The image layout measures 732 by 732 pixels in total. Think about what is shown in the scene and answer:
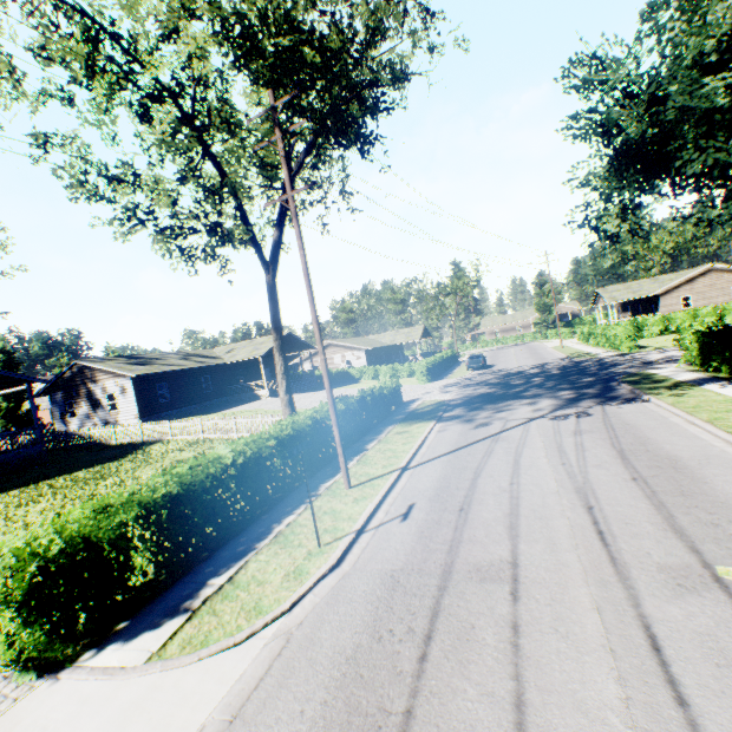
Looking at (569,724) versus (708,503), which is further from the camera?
(708,503)

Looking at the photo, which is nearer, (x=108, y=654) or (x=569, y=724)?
(x=569, y=724)

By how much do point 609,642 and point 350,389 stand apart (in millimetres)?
34015

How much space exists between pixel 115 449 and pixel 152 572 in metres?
16.1

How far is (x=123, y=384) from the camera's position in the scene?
30.0m

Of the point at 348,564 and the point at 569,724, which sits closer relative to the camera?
the point at 569,724

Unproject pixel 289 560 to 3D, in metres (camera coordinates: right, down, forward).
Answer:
(-1.59, 4.06, 7.89)

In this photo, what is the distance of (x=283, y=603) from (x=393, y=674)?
96.9 inches

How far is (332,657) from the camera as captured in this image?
5.22 m

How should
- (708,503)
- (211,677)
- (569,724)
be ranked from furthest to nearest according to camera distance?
(708,503) → (211,677) → (569,724)

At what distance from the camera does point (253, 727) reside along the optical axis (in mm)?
4396

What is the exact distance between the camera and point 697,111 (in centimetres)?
916

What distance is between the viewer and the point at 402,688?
4.53 meters

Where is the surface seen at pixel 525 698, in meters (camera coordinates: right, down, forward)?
(1.75, 3.64, 4.12)

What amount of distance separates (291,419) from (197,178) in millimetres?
9350

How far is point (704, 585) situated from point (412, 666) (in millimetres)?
4207

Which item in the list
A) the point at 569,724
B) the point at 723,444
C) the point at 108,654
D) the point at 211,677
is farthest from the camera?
the point at 723,444

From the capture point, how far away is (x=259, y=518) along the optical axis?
1045 cm

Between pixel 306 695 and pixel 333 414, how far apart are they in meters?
7.13

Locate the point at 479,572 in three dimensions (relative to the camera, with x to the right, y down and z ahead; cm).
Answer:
(195, 354, 646)

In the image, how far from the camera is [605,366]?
25634 mm

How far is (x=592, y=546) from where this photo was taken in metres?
6.57

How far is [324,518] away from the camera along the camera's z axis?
31.5 ft
